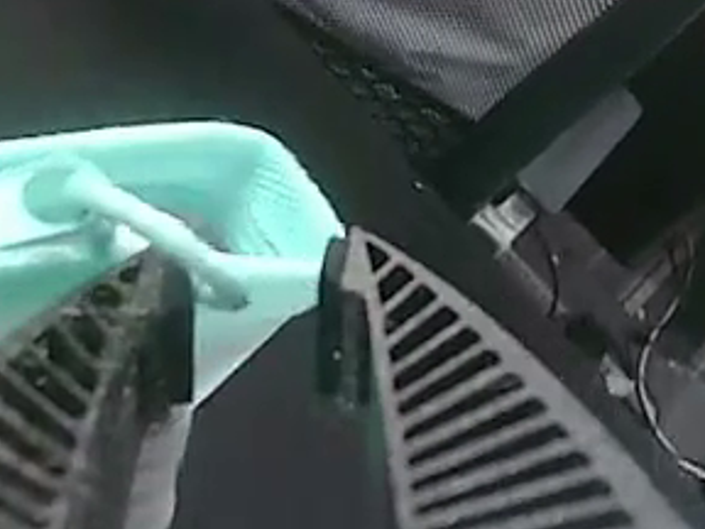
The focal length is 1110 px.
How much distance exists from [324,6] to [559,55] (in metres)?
0.143

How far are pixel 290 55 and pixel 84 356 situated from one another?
1.344 ft

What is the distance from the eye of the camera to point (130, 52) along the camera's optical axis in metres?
0.453

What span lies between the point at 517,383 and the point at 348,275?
0.083 ft

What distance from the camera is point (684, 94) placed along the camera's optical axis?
130.2 cm

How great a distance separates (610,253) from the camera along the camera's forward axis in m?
1.480

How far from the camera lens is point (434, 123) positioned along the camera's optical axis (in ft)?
2.149

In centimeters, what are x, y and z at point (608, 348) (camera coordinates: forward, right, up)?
(136.5, 30.0, -9.7)

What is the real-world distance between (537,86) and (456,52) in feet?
0.164

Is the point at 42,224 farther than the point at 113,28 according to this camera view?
No

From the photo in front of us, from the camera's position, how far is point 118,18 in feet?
1.511

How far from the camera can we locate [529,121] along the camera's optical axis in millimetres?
613

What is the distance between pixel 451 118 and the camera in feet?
2.124

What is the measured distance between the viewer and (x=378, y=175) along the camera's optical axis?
0.497 meters

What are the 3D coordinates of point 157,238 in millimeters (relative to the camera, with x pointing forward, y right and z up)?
(133, -23, 3)

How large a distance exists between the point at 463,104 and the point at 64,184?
1.707 ft

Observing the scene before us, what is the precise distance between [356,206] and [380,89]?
199 mm

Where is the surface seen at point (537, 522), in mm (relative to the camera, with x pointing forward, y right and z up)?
(94, 15, -20)

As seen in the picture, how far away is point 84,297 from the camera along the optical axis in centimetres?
12.4
